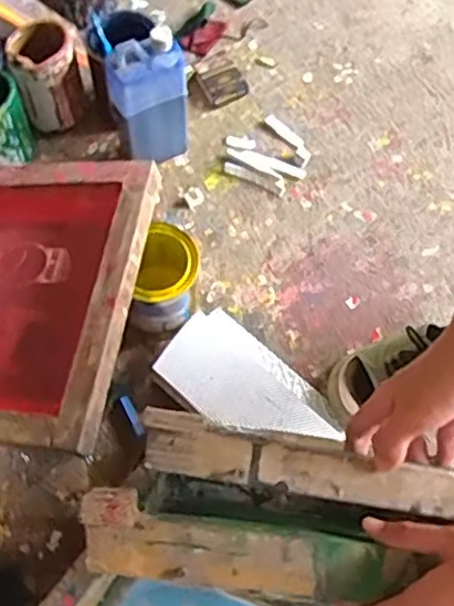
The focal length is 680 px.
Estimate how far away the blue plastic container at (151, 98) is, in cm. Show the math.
Endpoints: (153, 32), (158, 163)
Real span ≈ 18.6 cm
Span in pixels = √((158 − 153)² + (163 − 32)²) = 131 px
Distance from the camera = focal length × real span ÷ span in pixels = 680 × 18.6 ÷ 131 = 96.5 cm
